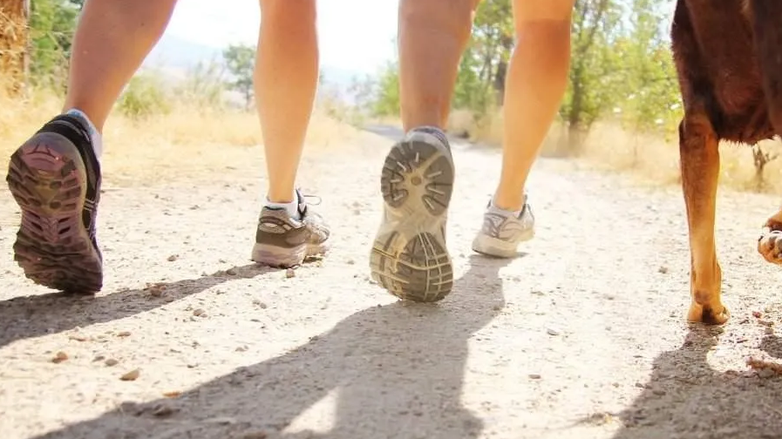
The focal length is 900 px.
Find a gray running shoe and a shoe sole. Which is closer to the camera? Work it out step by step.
Gray running shoe: pixel (289, 236), depth: about 177.1 cm
Shoe sole: pixel (414, 220), depth: about 149.3 cm
Comparison: 149.3 < 177.1
Closer: shoe sole
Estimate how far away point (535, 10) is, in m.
1.852
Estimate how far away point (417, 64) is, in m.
1.566
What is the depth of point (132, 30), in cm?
154.2
